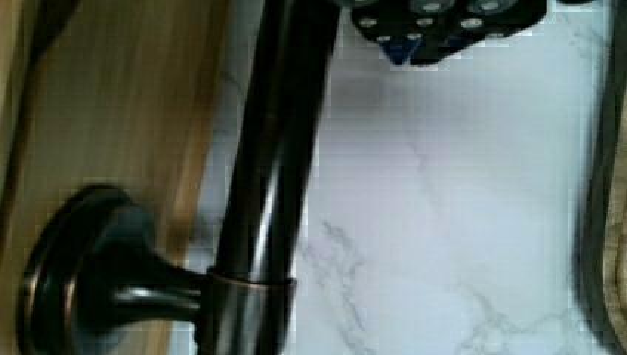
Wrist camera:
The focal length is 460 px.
Operator: The surface at [318, 246] — depth? [centimetres] Reply in plain English.
Robot: 20.2 centimeters, roughly.
Operator: The surface at [561, 55] — depth? [centimetres] Reply in plain English.
Robot: 20.1 centimeters, roughly.
Operator: The surface at [581, 274] — depth? [centimetres] Reply in plain English.
Robot: 19.6 centimeters, roughly.
Operator: The surface at [397, 119] — depth? [centimetres] Reply in plain English.
Robot: 20.3 centimeters, roughly.
Operator: The white marble counter at [457, 206] — depth? [centimetres] Reply in plain English.
Robot: 20.1 centimeters, roughly.
